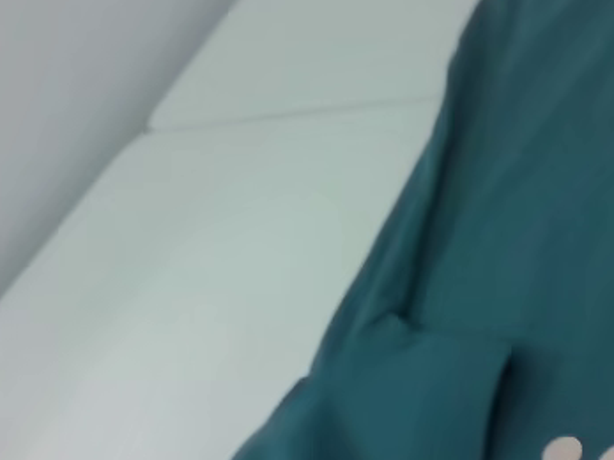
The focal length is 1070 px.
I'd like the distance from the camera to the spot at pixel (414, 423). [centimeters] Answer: 39.2 centimeters
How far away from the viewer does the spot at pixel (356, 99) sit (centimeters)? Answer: 63.4 centimeters
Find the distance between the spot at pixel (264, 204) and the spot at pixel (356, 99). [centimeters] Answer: 8.3 centimeters
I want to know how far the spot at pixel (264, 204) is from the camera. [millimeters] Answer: 621 millimeters
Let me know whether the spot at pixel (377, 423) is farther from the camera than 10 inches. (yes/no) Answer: yes
